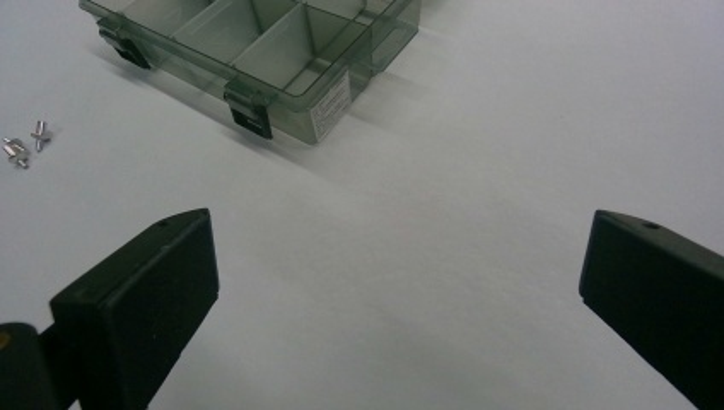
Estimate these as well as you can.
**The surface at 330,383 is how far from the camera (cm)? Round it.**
Estimated at 16 centimetres.

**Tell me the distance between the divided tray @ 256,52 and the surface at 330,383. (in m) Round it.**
The distance is about 0.17 metres.

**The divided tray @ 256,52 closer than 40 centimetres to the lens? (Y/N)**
Y

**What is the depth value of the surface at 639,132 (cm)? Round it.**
Looks like 21 centimetres.

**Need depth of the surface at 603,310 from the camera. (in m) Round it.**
Maybe 0.09 metres.

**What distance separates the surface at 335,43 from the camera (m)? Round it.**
The surface at 335,43 sits about 0.23 metres away.

